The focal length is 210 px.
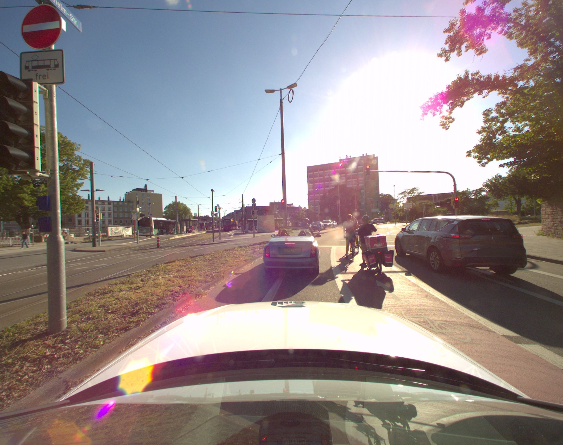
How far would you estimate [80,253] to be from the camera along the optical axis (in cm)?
1434

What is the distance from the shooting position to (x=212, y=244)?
58.1ft

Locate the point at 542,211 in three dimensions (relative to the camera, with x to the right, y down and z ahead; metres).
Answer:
(19.29, -0.72, 15.84)

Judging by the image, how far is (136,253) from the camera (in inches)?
528

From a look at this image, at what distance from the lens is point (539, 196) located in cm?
1337

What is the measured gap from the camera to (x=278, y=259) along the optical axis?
19.1 ft

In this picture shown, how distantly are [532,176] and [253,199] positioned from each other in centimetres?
2201

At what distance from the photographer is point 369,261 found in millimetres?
6136

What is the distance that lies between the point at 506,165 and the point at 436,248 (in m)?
12.9

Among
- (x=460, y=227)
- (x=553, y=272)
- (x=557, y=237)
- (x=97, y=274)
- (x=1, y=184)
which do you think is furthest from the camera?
(x=1, y=184)

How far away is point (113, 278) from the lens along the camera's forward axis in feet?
21.4

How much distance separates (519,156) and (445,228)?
1182 cm

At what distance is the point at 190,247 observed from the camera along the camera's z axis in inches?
606

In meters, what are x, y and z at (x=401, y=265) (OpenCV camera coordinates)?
(3.97, 1.49, 7.20)

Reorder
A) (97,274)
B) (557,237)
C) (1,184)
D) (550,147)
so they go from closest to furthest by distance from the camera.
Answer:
(97,274) < (550,147) < (557,237) < (1,184)

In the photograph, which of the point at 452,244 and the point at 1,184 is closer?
the point at 452,244

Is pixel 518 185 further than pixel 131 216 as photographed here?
No

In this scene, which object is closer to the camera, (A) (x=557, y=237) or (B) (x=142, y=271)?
(B) (x=142, y=271)

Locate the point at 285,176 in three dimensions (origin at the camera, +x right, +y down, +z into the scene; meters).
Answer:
(-0.04, -3.47, 16.66)

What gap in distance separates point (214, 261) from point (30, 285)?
198 inches

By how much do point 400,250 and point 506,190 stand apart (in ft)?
40.0

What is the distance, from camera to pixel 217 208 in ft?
72.1

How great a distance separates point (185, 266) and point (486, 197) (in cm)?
9790
